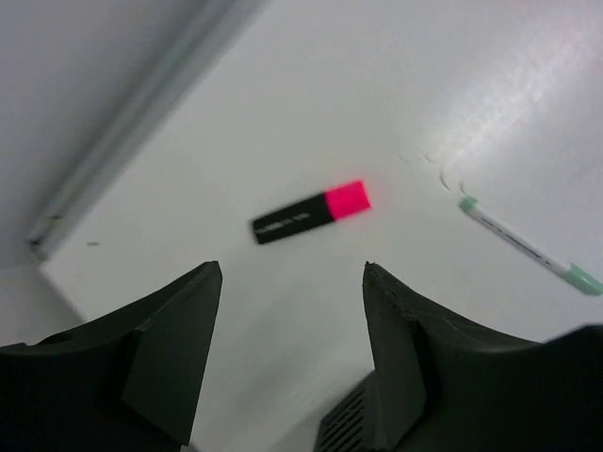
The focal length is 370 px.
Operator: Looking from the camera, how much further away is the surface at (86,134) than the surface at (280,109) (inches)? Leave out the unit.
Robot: 2.3
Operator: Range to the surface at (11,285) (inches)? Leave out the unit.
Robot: 17.9
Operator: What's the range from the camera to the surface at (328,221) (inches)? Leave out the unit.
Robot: 12.3
